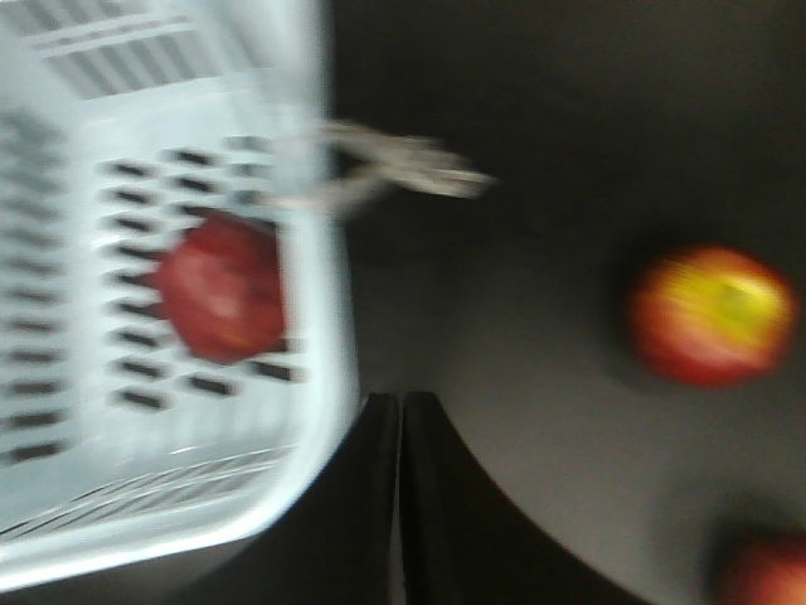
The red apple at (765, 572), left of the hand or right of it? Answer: right
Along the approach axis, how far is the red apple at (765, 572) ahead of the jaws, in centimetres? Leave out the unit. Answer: 13.1
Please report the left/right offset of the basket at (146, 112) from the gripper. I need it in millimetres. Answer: left: 164
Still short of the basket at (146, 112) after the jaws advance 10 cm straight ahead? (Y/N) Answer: Y
